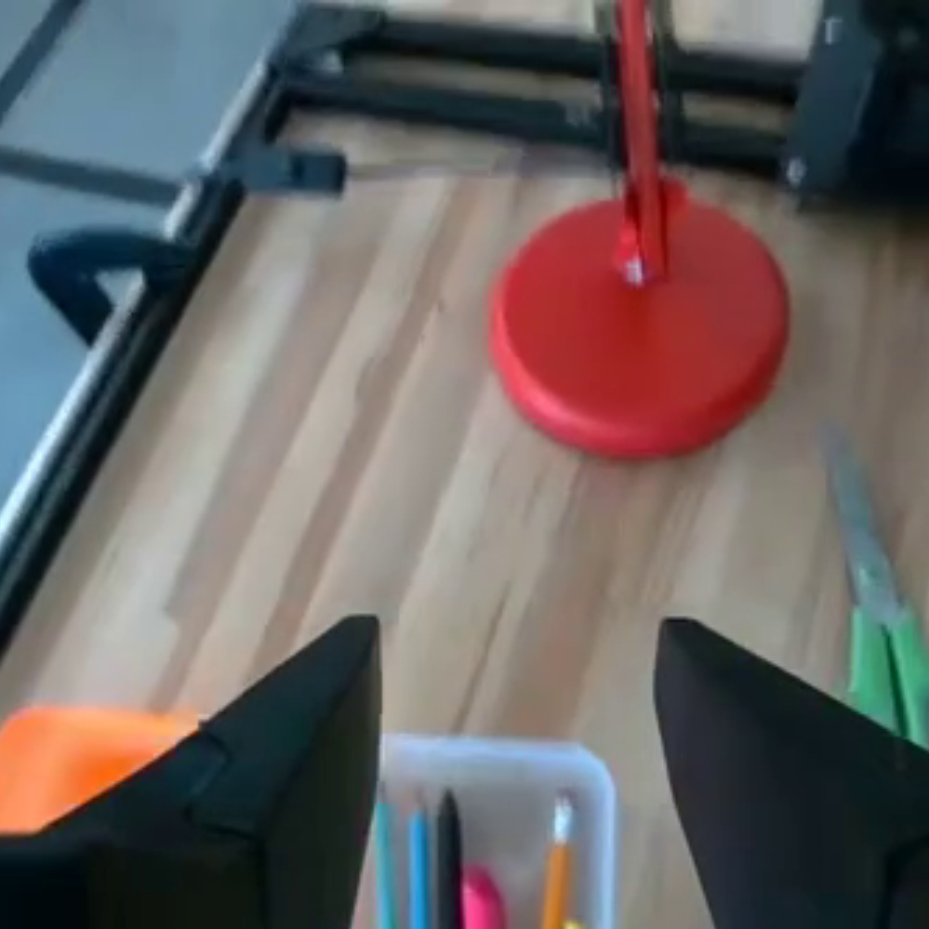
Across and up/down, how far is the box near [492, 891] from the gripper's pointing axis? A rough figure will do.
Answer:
Right: 1 centimetre, then down: 21 centimetres.
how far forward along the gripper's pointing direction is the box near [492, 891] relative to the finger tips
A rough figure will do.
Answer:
19 centimetres.
